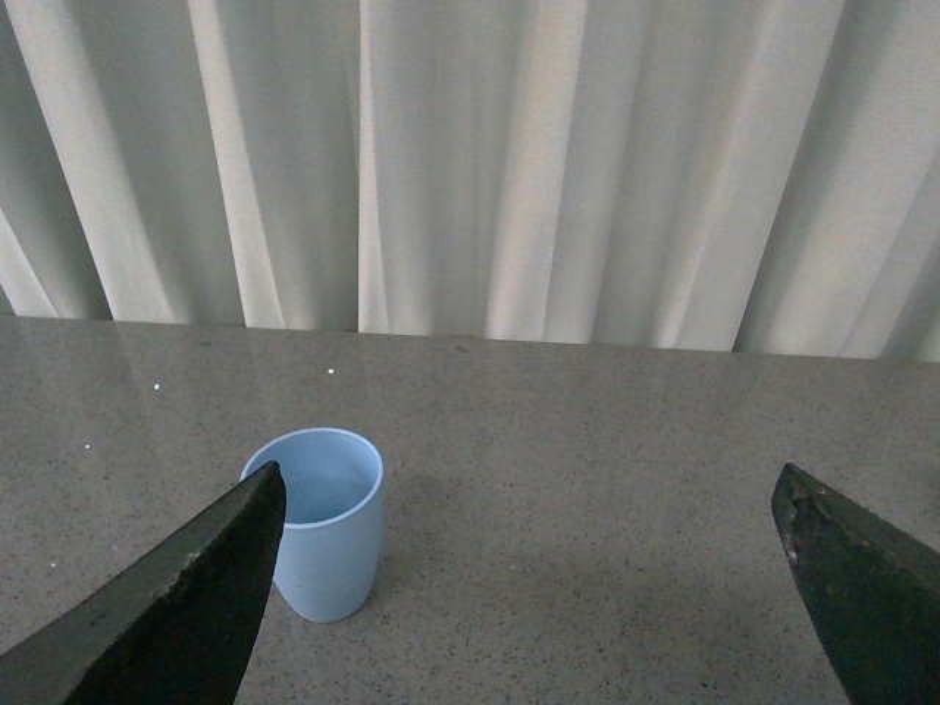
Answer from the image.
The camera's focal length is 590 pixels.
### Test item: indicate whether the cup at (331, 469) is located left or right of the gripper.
left

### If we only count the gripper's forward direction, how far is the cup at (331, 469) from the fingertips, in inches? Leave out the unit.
8.5

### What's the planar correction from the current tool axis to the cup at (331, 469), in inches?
3.8 to the left, 7.1 down

